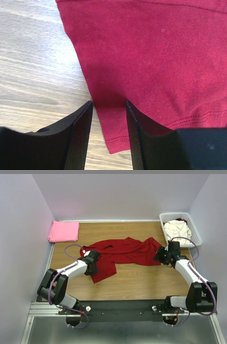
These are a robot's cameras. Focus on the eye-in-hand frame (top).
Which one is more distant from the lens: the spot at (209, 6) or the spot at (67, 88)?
the spot at (67, 88)

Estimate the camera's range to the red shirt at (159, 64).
136 mm

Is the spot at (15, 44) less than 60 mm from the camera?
no

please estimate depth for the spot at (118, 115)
162 mm

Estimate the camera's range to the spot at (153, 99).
153 mm

